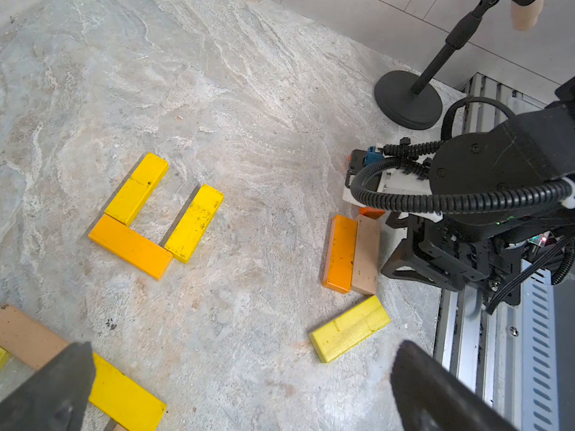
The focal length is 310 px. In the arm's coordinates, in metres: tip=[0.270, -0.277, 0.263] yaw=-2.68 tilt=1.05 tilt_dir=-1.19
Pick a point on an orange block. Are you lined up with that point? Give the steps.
Orange block: pixel (341, 244)
Going straight down, the gripper lands at: (205, 377)
Offset right in the image: about 0.154 m
Offset up in the image: about 0.129 m
Image right, in the arm's axes = (cos(yaw), sin(yaw)) = (cos(-2.68), sin(-2.68)) = (-0.895, -0.445)
Image up, in the arm's axes = (-sin(yaw), cos(yaw)) = (0.445, -0.895)
Move = offset right * image right + offset up * image up = 0.154 * (-0.895, -0.445) + 0.129 * (0.445, -0.895) = (-0.080, -0.184) m
New position = tip + move = (0.270, -0.277) + (-0.080, -0.184) = (0.190, -0.461) m
Distance to move = sqrt((-0.080)^2 + (-0.184)^2) = 0.201 m
Lined up (within 0.02 m)? 0.201 >= 0.02, so no
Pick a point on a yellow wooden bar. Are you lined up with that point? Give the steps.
Yellow wooden bar: pixel (135, 193)
Going straight down, the gripper lands at: (205, 377)
Offset right in the image: about -0.094 m
Offset up in the image: about 0.172 m
Image right, in the arm's axes = (cos(yaw), sin(yaw)) = (cos(-2.68), sin(-2.68)) = (-0.895, -0.445)
Image up, in the arm's axes = (-sin(yaw), cos(yaw)) = (0.445, -0.895)
Move = offset right * image right + offset up * image up = -0.094 * (-0.895, -0.445) + 0.172 * (0.445, -0.895) = (0.161, -0.112) m
New position = tip + move = (0.270, -0.277) + (0.161, -0.112) = (0.431, -0.389) m
Distance to move = sqrt(0.161^2 + (-0.112)^2) = 0.196 m
Lined up (within 0.02 m)? 0.196 >= 0.02, so no
